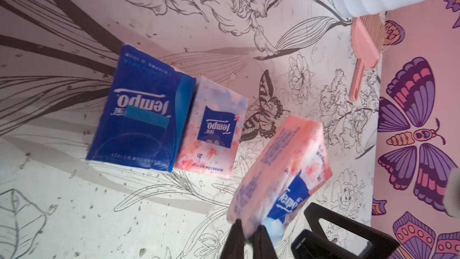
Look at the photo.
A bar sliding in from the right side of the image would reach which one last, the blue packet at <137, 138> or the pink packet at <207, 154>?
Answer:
The blue packet.
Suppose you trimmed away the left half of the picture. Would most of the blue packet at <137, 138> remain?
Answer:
No.
